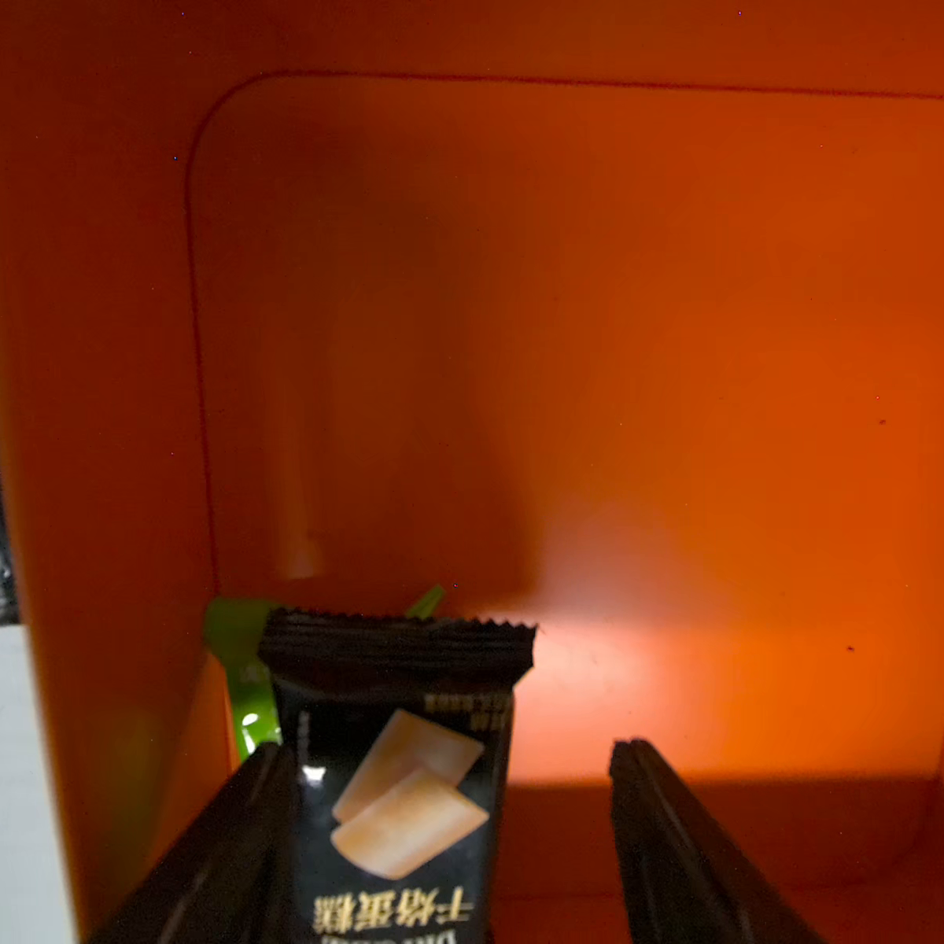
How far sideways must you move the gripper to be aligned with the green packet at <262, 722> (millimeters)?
left by 37
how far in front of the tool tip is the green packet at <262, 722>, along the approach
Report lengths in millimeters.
8
